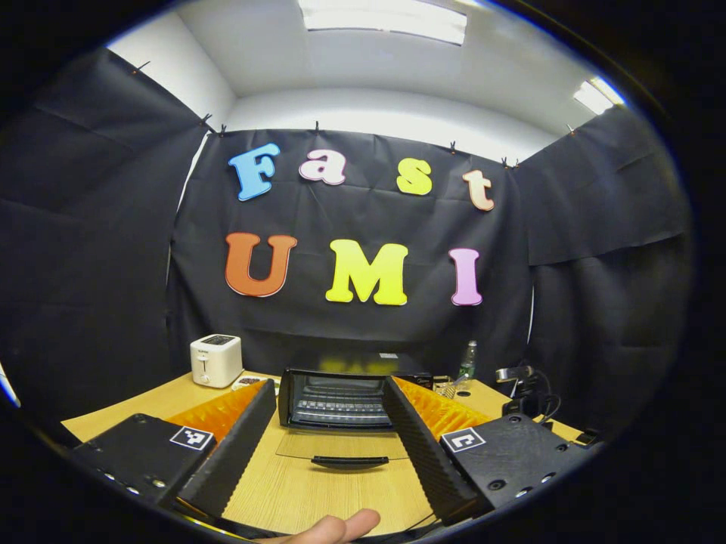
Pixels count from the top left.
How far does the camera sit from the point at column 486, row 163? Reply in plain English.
Its depth is about 113.2cm.
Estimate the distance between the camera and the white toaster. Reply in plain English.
The camera is 52.2cm from the white toaster.
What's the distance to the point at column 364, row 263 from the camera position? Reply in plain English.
It's about 93.1cm away.
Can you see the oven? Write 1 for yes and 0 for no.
1
